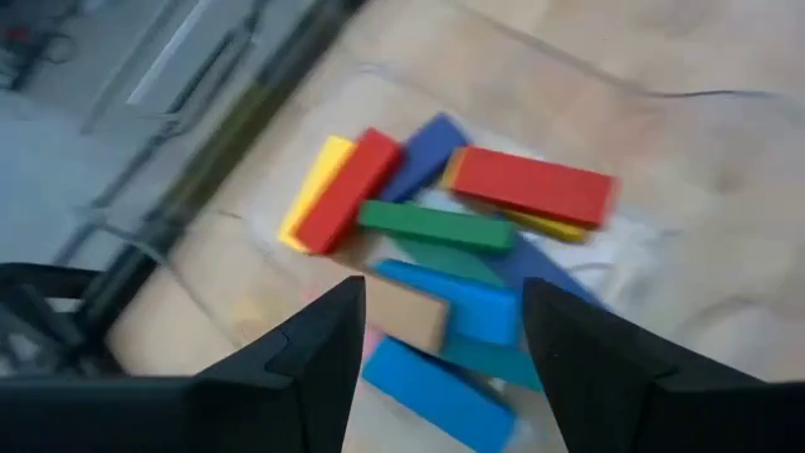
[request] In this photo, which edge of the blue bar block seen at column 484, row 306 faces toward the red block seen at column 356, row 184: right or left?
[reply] left
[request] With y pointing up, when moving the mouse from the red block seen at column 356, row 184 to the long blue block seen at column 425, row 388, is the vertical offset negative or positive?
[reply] negative
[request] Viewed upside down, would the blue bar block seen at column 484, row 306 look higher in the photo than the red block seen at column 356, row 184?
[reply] yes
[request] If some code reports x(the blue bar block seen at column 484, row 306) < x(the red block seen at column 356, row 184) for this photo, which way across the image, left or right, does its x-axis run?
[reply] left
